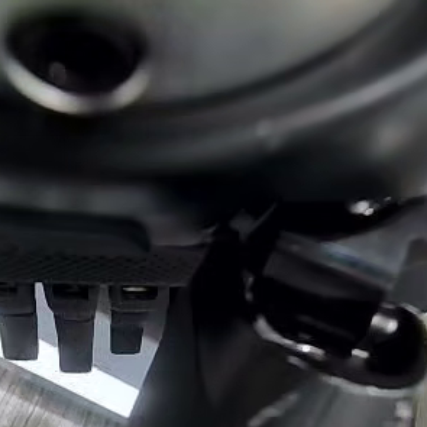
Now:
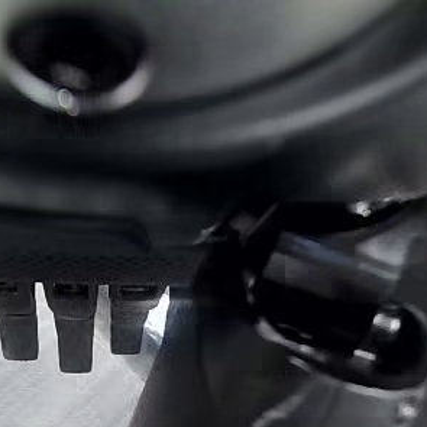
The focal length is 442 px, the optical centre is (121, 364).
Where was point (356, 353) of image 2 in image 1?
on the gripper
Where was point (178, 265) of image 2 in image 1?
on the gripper
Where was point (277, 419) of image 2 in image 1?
on the gripper
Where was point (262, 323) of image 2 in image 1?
on the gripper
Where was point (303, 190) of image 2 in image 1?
on the gripper
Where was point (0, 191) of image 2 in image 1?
on the gripper
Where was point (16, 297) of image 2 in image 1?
on the gripper
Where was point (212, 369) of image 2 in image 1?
on the gripper
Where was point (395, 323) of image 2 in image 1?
on the gripper
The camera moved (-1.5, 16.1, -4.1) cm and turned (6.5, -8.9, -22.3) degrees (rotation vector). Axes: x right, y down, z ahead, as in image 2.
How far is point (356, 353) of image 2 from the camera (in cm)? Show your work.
Same point in image 1: it moves with the camera, so can't triangulate
Estimated depth: about 5.8 cm
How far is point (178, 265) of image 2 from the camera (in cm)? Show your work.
Same point in image 1: it moves with the camera, so can't triangulate
Estimated depth: about 6.9 cm
